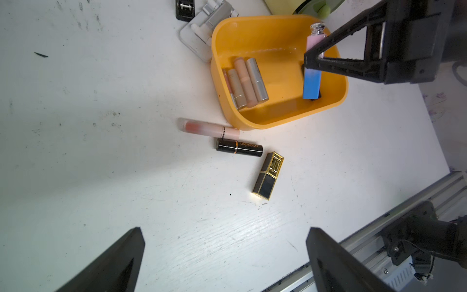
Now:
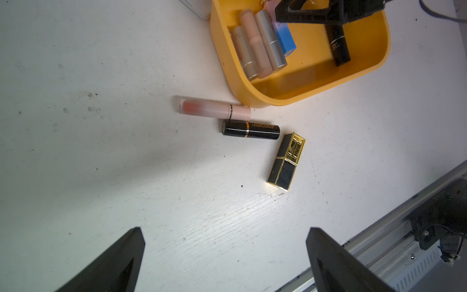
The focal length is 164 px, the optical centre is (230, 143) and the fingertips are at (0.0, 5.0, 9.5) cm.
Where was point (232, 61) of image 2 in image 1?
[225, 94]
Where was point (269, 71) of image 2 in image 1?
[255, 103]
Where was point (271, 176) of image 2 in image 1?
[255, 187]
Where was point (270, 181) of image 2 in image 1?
[254, 192]
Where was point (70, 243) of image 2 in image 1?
[84, 233]
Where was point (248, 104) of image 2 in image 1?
[237, 127]
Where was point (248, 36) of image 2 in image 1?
[239, 76]
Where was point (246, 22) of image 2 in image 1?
[238, 66]
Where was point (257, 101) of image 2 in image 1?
[244, 125]
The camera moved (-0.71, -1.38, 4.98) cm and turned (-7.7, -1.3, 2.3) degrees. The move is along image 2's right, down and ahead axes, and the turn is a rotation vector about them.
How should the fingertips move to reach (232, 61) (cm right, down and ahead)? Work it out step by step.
Match in image 1: (225, 94)
Lens distortion: small
With the camera's turn undone = (225, 94) rotated by (7.7, 1.3, -2.3) degrees = (226, 69)
Parallax in y = 69 - 61 = 8 px, too small to triangulate
Estimated depth: about 16.9 cm
Right of the camera: about 0.2 cm
Down from the camera: about -8.0 cm
Offset = (right, down, depth) - fingertips = (0.2, -8.0, 16.9) - (0.0, 5.0, 9.5) = (0.2, -13.0, 7.4) cm
Is that point where the fingertips would close? no
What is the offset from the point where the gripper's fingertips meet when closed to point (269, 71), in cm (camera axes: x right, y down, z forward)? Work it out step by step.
Match in image 1: (255, 103)
Lens distortion: small
With the camera's turn undone = (255, 103) rotated by (7.7, 1.3, -2.3) degrees = (258, 77)
Parallax in x = 258 - 269 = -11 px
Pixels from centre = 258 - 230 = 28 px
Depth = (focal length * move right - pixels from centre * move ahead) / parallax = (164 * (-0.71) - 28 * 4.98) / (-11) = (-116.44 - 139.44) / (-11) = -255.88 / (-11) = 23.3 cm
Right of the camera: about 5.6 cm
Down from the camera: about -9.6 cm
Offset = (right, down, depth) - fingertips = (5.6, -9.6, 23.3) - (0.0, 5.0, 9.5) = (5.6, -14.6, 13.8) cm
Is that point where the fingertips would close? no
